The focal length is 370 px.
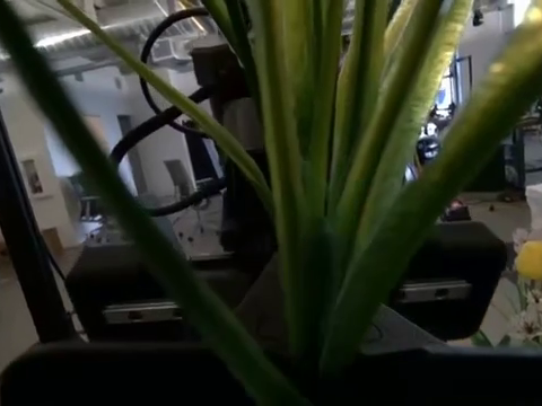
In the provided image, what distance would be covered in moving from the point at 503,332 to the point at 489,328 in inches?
0.69

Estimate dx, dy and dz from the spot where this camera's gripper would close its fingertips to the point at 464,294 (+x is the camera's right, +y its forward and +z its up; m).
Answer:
(0.083, 0.064, -0.025)

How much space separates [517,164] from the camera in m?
4.18

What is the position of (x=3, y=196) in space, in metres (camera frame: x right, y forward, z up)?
(-0.362, 0.486, 0.008)

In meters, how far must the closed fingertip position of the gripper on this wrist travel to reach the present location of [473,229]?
0.10

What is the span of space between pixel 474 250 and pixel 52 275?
55.8cm

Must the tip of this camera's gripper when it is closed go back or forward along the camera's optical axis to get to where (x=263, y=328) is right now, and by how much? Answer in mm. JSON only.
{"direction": "back", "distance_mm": 47}

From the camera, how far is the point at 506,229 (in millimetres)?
3265

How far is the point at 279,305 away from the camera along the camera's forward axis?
72mm

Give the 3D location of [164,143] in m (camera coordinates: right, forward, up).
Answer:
(-1.461, 4.998, 0.811)

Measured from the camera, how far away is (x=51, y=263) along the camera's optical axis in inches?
21.25

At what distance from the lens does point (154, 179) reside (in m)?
5.01

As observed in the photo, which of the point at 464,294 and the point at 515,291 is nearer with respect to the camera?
the point at 464,294

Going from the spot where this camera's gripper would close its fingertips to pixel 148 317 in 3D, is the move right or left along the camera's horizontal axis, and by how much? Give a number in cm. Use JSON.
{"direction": "left", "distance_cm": 6.6}

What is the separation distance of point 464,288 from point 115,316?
0.16 meters

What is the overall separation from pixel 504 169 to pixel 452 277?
489.1 centimetres

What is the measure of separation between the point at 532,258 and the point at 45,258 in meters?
0.63

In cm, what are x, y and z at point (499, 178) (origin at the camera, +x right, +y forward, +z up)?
(267.8, 429.6, 28.4)

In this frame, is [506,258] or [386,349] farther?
[506,258]

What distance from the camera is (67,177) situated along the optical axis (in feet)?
16.69

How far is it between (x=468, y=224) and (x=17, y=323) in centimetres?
409.4

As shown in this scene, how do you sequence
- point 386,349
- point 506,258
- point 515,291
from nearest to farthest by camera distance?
1. point 386,349
2. point 506,258
3. point 515,291

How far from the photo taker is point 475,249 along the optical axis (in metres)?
0.16

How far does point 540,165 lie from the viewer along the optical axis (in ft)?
13.55

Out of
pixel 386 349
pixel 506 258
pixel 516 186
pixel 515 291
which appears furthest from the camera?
pixel 516 186

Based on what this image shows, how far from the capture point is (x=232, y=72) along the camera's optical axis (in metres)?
0.20
